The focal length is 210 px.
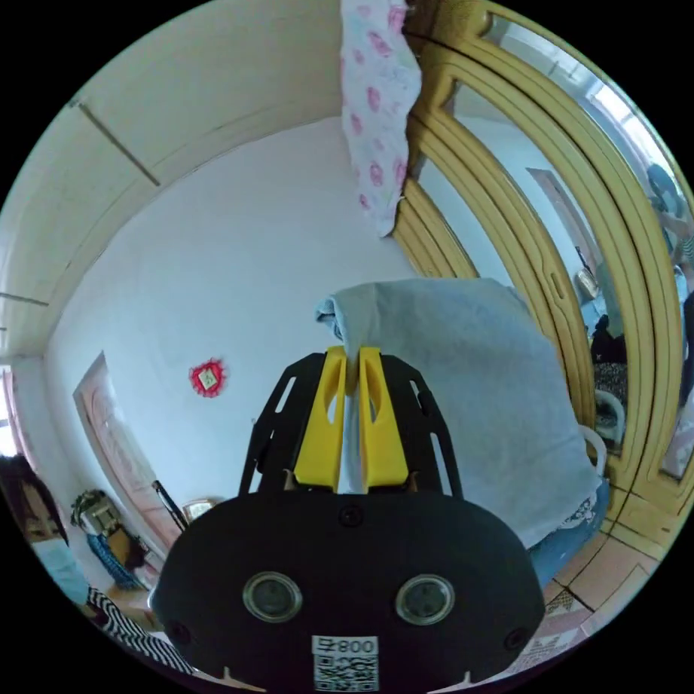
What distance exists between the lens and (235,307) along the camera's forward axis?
4.357 ft

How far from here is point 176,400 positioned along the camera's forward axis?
1.276m

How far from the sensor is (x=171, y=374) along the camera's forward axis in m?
1.284

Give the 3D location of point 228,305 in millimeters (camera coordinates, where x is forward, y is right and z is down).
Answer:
(1325, -822, -292)

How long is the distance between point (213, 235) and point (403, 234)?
4.625ft

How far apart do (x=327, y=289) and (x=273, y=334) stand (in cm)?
46.2

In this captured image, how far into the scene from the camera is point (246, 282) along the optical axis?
133.5 cm

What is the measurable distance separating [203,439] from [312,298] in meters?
1.318

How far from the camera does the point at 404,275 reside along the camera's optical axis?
139.1 cm

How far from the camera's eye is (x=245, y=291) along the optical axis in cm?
133.4

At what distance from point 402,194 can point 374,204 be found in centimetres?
31.3

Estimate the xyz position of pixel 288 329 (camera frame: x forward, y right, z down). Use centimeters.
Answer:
(134.2, -38.2, -11.4)

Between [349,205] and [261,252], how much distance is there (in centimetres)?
73.8

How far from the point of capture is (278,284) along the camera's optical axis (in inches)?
53.06

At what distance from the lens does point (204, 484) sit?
1.246 meters

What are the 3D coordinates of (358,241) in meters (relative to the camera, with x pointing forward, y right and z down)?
(1.387, 0.077, -0.743)

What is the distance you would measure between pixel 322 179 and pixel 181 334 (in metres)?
1.606

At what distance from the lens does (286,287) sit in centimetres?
135.0
